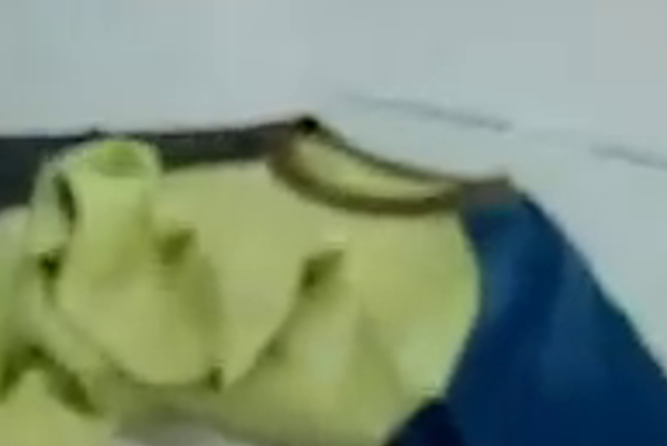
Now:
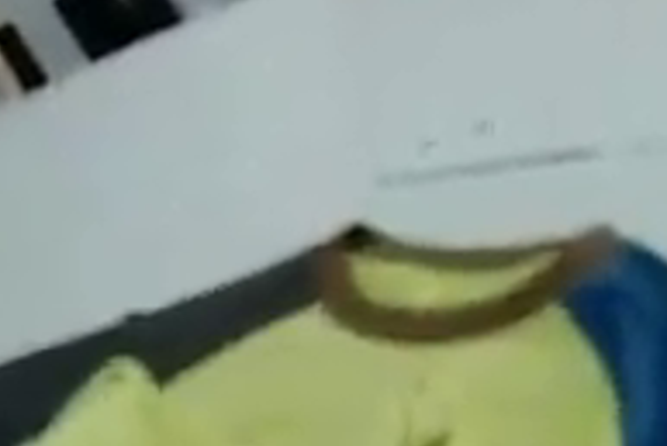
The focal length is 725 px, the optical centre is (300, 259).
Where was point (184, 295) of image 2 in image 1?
[143, 128]
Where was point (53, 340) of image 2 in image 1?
[16, 132]
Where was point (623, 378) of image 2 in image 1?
[486, 269]
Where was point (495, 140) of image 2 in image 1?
[439, 95]
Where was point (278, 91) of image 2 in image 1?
[264, 3]
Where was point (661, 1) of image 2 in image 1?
[614, 48]
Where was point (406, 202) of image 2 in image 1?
[345, 114]
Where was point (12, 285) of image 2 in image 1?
out of view
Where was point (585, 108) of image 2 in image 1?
[520, 98]
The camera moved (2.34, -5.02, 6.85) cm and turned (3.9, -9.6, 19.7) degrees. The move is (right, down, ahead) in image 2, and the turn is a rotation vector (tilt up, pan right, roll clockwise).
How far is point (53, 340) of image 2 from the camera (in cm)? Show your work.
In image 1: (16, 132)
Lens distortion: too large to triangulate
Depth by eye ≈ 44.9 cm
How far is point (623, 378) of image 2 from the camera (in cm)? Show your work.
In image 1: (486, 269)
Lens distortion: too large to triangulate
Depth by eye ≈ 21.8 cm
